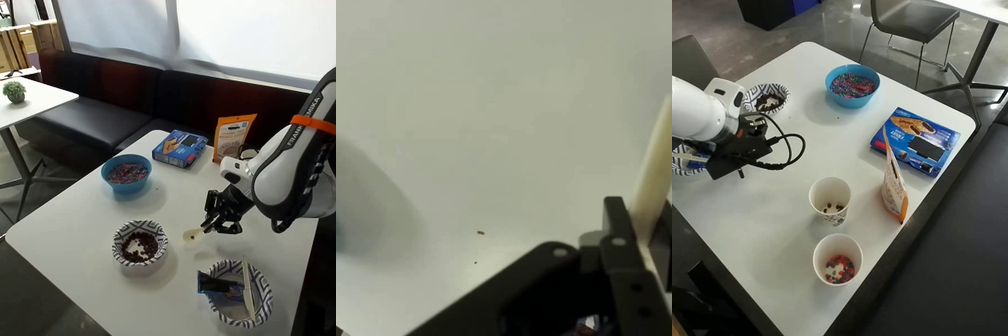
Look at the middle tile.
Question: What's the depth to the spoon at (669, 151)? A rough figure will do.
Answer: Roughly 14 cm.

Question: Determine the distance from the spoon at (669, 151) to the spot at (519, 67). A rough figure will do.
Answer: I get 7 cm.

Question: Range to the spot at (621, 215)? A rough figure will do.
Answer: Looks like 14 cm.

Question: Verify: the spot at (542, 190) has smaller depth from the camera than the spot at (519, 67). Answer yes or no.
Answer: No.

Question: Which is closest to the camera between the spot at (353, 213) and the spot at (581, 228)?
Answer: The spot at (581, 228) is closer to the camera.

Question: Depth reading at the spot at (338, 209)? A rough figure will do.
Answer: Roughly 34 cm.

